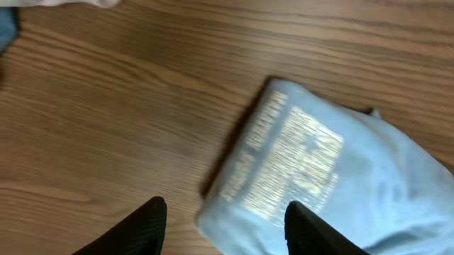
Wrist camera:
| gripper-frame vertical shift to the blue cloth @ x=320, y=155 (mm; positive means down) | 28 |
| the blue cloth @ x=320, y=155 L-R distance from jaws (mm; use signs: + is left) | -75 |
